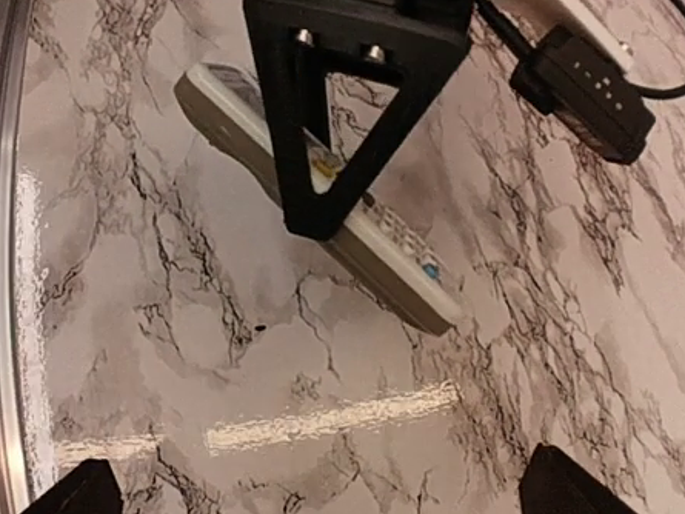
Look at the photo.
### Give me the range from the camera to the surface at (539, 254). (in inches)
Looks like 13.3 inches.

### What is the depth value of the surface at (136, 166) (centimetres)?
About 28.0 centimetres from the camera.

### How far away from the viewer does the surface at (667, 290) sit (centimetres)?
Roughly 36.6 centimetres.

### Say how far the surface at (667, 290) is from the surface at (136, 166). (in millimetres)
Close to 390 millimetres.

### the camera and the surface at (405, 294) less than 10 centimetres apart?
No

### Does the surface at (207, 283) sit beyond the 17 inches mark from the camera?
No

